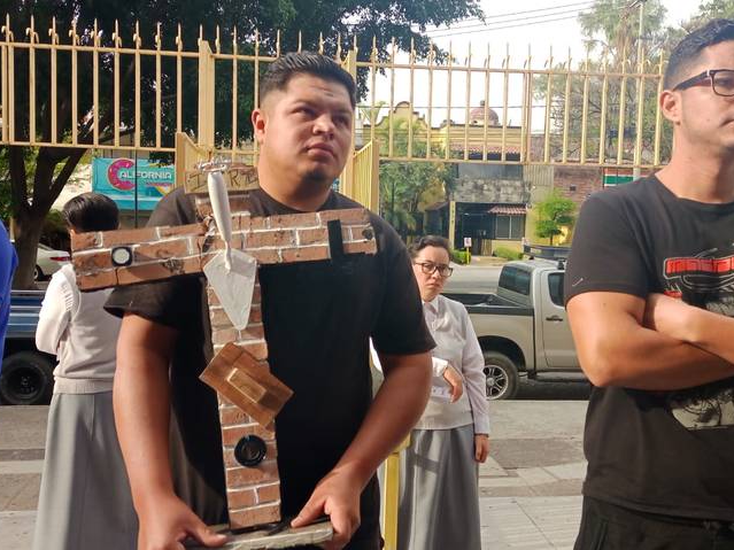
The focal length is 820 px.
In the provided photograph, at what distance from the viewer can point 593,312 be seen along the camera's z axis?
6.40 feet

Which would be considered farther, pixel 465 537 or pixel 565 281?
pixel 465 537

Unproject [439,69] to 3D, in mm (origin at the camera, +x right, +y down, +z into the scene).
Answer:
(565, -1604, 6374)

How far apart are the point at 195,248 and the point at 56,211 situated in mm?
26023

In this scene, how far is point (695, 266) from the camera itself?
195cm

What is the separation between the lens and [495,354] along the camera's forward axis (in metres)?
9.36

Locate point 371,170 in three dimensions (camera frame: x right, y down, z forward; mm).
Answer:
(33, -730, 5720)

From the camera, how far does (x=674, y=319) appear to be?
1.85 metres

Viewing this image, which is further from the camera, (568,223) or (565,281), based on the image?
(568,223)

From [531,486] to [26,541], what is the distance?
3.45m

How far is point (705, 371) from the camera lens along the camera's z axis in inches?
72.9

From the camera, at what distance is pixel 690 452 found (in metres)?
1.87

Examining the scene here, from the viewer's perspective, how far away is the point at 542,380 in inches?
415

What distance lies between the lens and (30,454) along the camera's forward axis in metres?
6.50

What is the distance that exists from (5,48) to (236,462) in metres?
5.45

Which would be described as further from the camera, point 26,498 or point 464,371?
point 26,498

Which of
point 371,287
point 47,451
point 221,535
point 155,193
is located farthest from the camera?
point 155,193

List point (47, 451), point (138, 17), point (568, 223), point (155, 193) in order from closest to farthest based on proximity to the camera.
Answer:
point (47, 451)
point (138, 17)
point (155, 193)
point (568, 223)

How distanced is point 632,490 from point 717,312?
469 millimetres

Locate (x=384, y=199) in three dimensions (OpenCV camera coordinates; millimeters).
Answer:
(1005, -4405, 47552)

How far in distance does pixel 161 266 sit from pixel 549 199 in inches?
1623

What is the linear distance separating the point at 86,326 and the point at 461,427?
1959mm

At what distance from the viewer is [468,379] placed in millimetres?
4374
